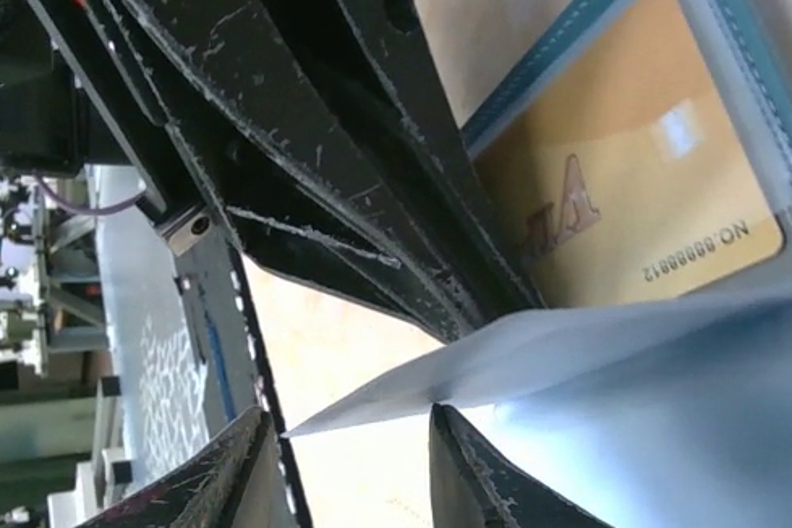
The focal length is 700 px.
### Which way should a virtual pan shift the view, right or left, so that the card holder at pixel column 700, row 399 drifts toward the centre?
right

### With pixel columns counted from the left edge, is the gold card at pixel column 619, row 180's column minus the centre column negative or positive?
positive

